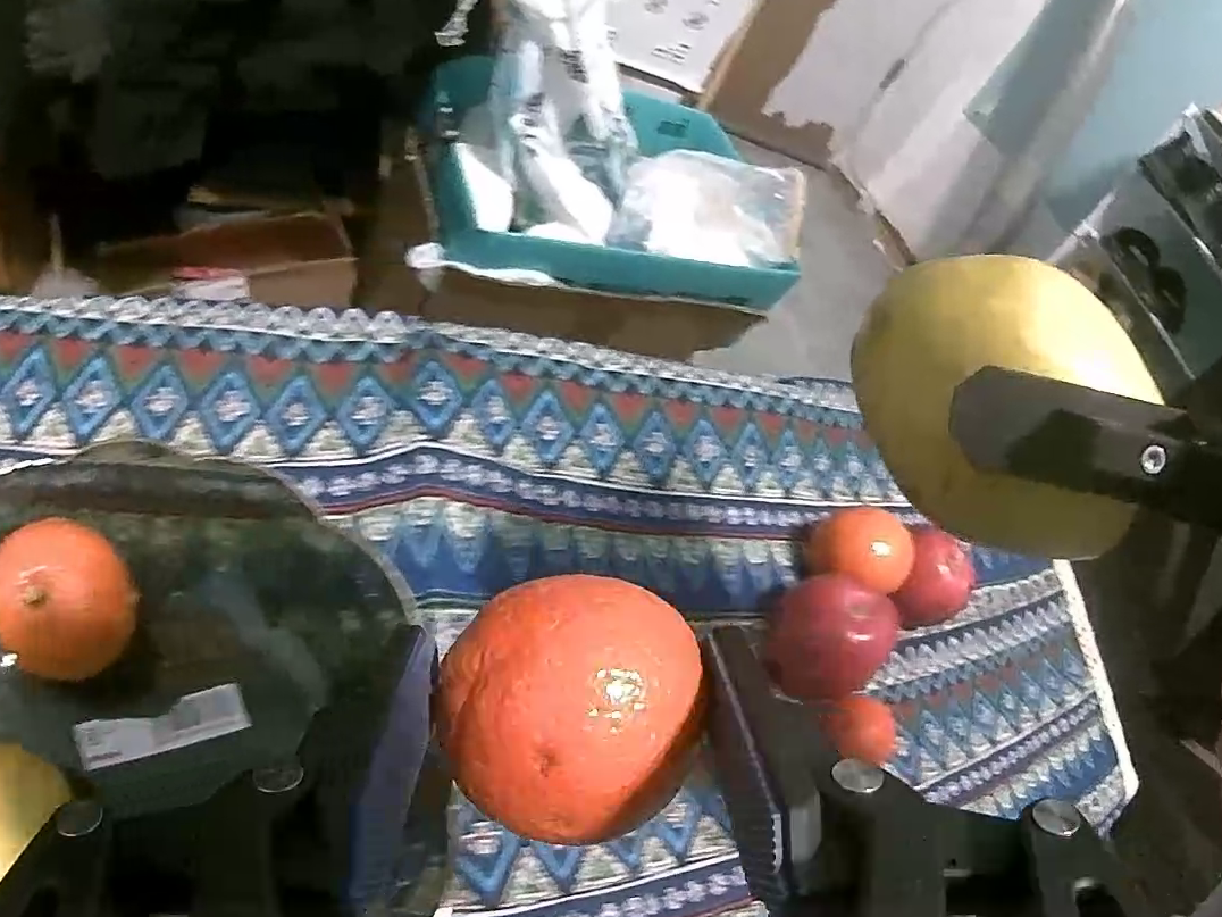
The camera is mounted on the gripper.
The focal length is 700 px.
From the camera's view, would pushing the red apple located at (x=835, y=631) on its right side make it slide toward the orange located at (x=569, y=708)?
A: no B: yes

B: yes

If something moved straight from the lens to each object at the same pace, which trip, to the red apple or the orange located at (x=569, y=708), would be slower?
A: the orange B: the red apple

B: the red apple

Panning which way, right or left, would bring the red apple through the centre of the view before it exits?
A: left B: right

B: right

